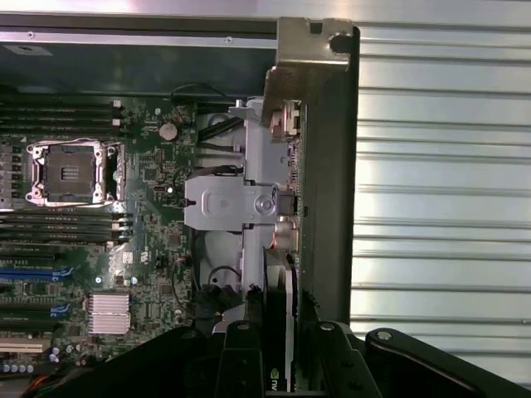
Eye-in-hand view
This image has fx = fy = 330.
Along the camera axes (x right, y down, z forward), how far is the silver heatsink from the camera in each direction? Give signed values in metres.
(-0.177, 0.133, 0.371)
